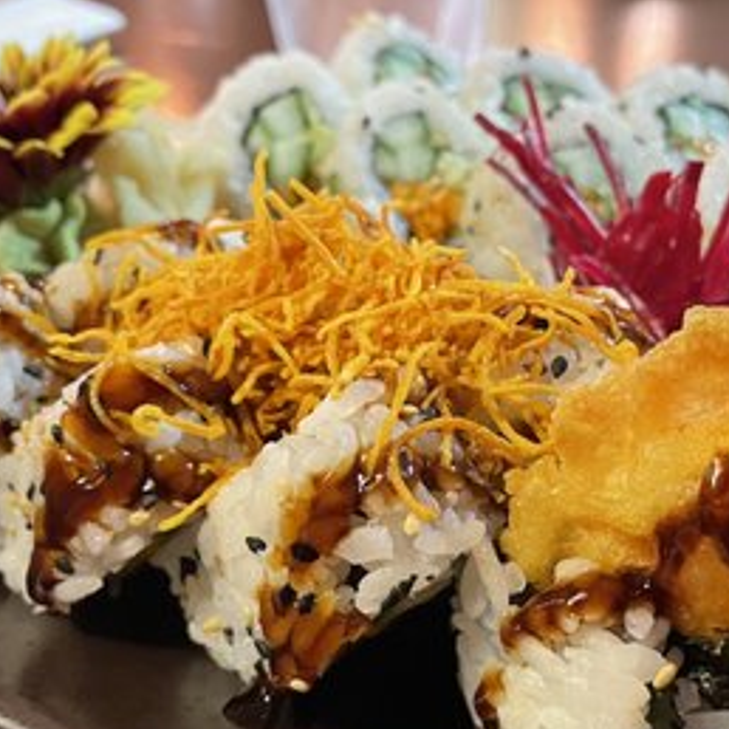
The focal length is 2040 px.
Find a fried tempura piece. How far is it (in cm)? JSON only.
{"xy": [673, 450], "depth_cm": 28.0}
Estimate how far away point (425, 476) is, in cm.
29.6
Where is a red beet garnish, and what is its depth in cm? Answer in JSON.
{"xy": [651, 221], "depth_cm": 36.9}
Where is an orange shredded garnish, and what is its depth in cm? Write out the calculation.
Position in the image: (348, 329)
Edges: (55, 340), (625, 357)
Size in the image = √((625 − 55)² + (357 − 340)²) = 570 px
Real size ≈ 8.9 cm
Distance = focal length × real size / size in the image = 2040 × 8.9 / 570 = 31.9 cm
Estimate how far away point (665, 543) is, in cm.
27.8
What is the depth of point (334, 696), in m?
0.311
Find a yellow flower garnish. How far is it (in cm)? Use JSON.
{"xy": [1, 125], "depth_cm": 40.1}
